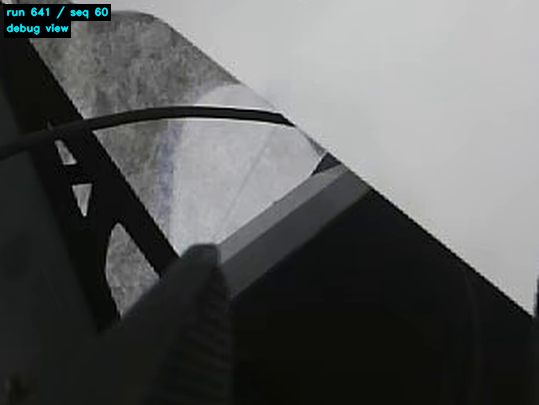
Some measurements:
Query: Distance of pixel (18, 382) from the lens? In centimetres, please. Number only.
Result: 53.2
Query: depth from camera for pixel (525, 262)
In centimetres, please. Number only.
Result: 37.0
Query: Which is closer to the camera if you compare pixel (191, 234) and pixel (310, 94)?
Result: pixel (310, 94)
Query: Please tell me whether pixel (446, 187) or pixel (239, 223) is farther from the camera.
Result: pixel (239, 223)
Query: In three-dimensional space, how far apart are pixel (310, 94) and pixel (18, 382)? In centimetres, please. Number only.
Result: 24.5
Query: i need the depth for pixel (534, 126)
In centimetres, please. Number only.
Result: 36.3
